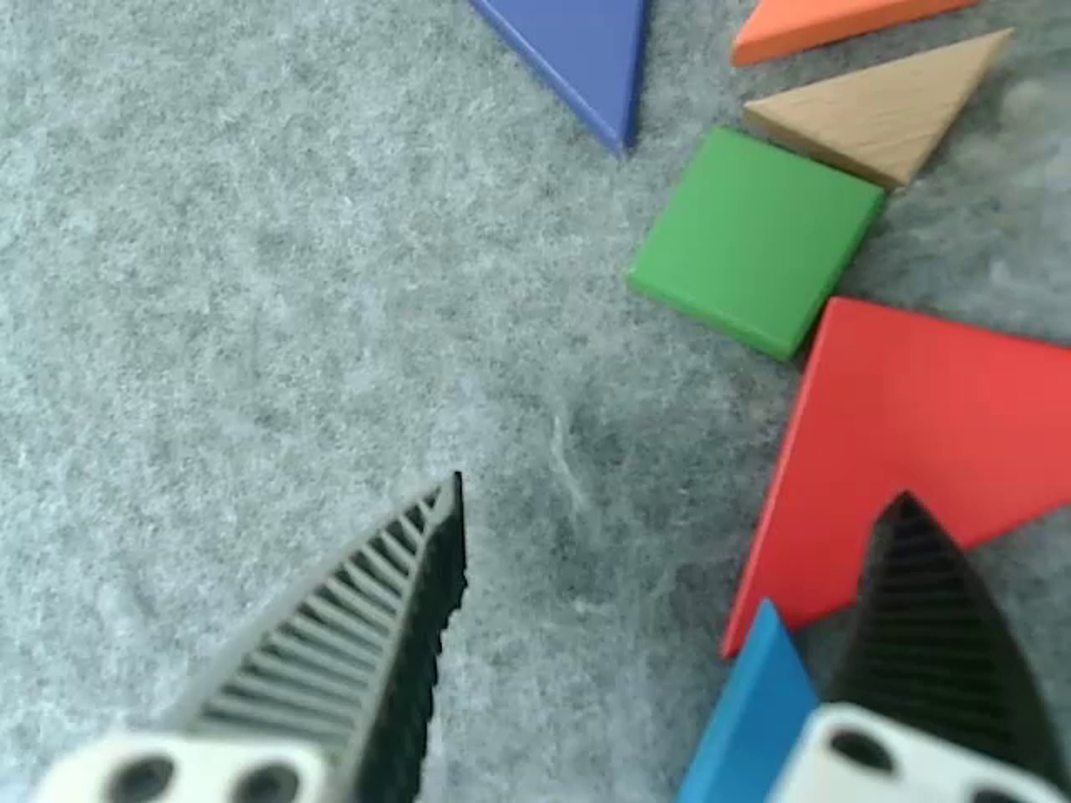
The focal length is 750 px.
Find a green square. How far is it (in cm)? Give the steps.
Pixel: (762, 235)
Edge pixels: (710, 326), (796, 154)
Apparent span = √((796 − 710)² + (326 − 154)²) = 192 px
Physical span ≈ 3.6 cm
Distance = focal length × physical span ÷ apparent span = 750 × 3.6 ÷ 192 = 14.1 cm
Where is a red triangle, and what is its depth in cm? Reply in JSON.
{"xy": [937, 454], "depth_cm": 12.7}
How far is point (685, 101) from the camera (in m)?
0.159
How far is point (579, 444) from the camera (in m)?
0.152
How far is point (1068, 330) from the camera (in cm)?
13.4
